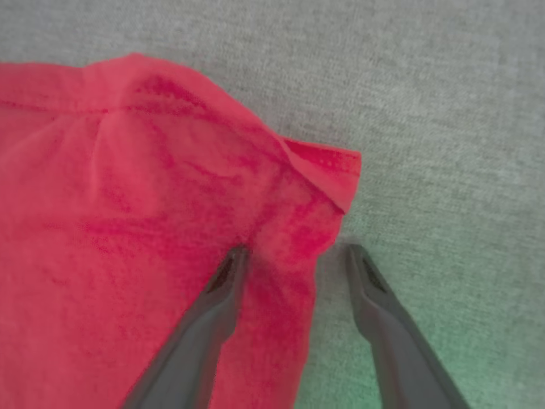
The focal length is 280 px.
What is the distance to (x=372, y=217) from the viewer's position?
96 mm

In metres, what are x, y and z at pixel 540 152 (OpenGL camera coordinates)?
(0.092, 0.018, -0.089)

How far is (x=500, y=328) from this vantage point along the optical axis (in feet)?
0.301

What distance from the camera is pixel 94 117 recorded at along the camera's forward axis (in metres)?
0.108

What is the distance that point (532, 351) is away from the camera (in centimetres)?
9.1

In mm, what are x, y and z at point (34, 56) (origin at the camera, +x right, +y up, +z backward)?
(-94, 58, -111)

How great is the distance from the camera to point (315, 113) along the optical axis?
0.098 metres

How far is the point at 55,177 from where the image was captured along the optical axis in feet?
0.360

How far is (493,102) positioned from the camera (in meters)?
0.091

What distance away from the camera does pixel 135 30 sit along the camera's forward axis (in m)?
0.108

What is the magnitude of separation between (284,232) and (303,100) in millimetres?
47

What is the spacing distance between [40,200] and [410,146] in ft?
0.452

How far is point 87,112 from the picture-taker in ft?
0.359

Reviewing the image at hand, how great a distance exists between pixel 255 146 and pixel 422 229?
2.52 inches

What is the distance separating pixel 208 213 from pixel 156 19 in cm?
7.6

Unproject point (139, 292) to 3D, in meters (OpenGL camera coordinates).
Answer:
(-0.049, -0.032, -0.106)

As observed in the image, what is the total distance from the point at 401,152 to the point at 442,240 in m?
0.033

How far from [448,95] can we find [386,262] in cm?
6.1
